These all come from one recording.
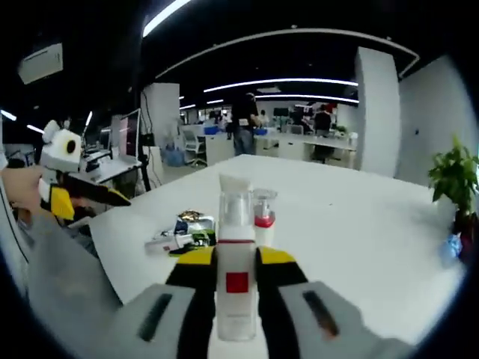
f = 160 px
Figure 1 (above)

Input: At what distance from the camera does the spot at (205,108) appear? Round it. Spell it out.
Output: Four hundred ninety-five centimetres
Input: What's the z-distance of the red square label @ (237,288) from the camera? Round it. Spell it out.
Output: Nine centimetres
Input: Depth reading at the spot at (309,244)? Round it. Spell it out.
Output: Thirty-three centimetres
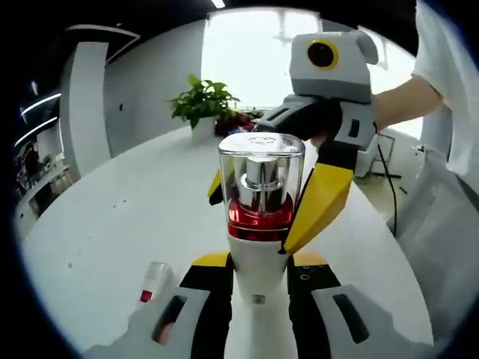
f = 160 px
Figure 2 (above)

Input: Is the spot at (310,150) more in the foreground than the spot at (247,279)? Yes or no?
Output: No
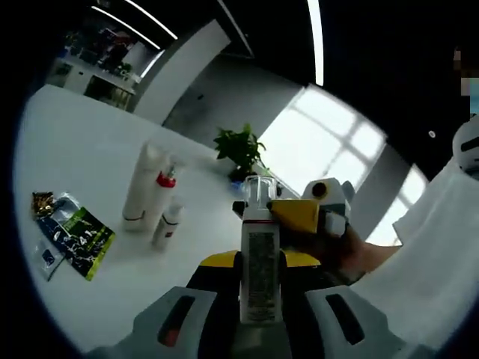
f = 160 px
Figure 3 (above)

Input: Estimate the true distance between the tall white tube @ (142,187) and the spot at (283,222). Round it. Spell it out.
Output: Twenty-three centimetres
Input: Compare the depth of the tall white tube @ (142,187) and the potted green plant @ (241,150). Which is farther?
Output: The potted green plant
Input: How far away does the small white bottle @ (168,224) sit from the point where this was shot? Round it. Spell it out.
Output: Twenty-four centimetres
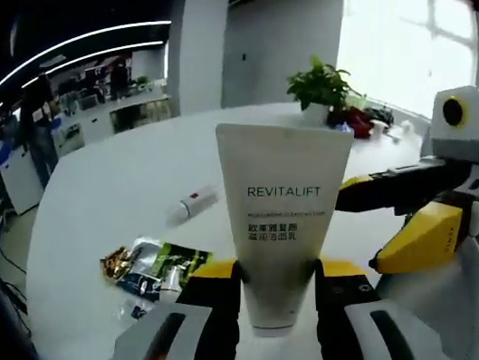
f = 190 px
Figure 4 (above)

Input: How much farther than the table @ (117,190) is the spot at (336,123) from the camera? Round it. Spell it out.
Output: Forty-seven centimetres
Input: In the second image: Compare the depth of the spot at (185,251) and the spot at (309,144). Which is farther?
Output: The spot at (309,144)
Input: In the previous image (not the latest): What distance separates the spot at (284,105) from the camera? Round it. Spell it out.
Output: Two hundred thirty-four centimetres
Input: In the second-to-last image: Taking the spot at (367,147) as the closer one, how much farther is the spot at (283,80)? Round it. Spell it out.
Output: Forty-five centimetres
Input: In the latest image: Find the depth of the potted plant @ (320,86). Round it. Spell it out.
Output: Eighty-three centimetres
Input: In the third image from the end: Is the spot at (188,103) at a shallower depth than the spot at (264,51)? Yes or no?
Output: Yes
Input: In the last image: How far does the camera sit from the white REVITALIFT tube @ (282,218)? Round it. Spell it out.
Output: Eight centimetres
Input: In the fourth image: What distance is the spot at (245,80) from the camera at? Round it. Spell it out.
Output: Two hundred ninety-eight centimetres
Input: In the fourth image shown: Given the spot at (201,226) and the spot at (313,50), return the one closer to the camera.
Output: The spot at (201,226)
